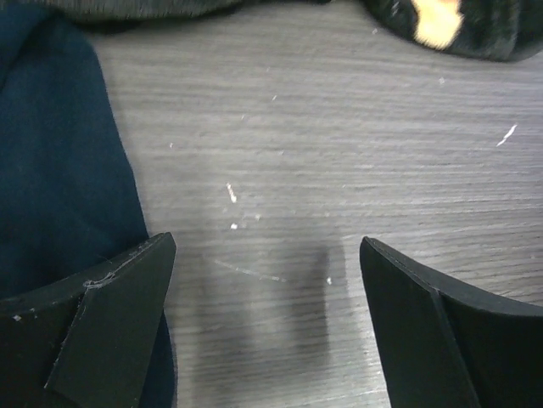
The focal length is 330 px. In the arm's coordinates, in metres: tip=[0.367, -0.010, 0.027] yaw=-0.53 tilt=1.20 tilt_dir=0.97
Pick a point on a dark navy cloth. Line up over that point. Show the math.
Dark navy cloth: pixel (70, 208)
Going straight down, the gripper lands at: (260, 250)
Gap right in the image ~ -0.082 m
Gap up in the image ~ 0.010 m
Image right, in the arm's axes = (cos(yaw), sin(yaw)) = (cos(-0.53), sin(-0.53)) = (0.863, -0.506)
Image up, in the arm's axes = (-sin(yaw), cos(yaw)) = (0.506, 0.863)
Move = gap right * image right + gap up * image up = -0.082 * (0.863, -0.506) + 0.010 * (0.506, 0.863) = (-0.066, 0.050) m
New position = tip + move = (0.367, -0.010) + (-0.066, 0.050) = (0.301, 0.040) m
Length of the move = sqrt((-0.066)**2 + 0.050**2) = 0.083 m
Already lined up (within 0.02 m)? 0.083 >= 0.02, so no
